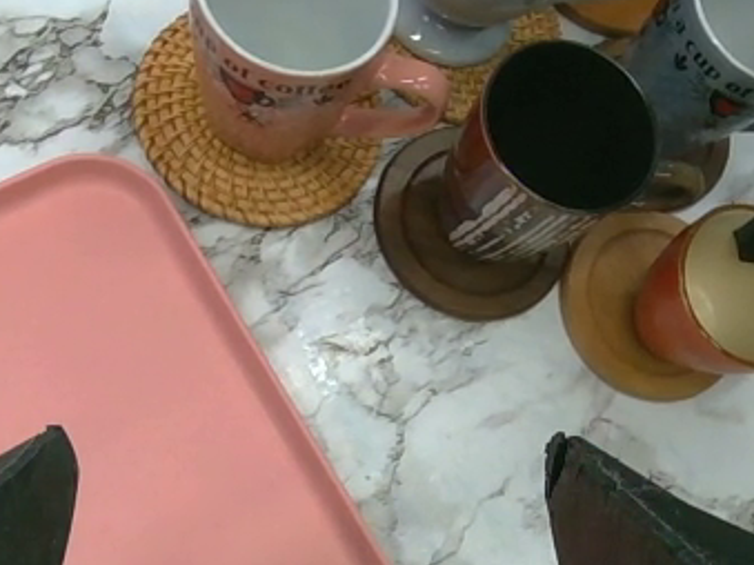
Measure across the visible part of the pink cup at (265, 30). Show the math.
True size: about 7.0 cm
Opposite edges: (194, 45), (397, 5)
Size in the image = sqrt((397 - 194)^2 + (45 - 5)^2) = 207 px
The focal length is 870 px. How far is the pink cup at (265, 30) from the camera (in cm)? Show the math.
Depth = focal length * true size / size in the image = 870 * 7.0 / 207 = 29.4 cm
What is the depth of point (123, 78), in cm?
36.7
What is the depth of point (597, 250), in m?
0.391
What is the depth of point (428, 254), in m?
0.372
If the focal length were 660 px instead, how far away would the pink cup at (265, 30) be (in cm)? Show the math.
Depth = focal length * true size / size in the image = 660 * 7.0 / 207 = 22.3 cm
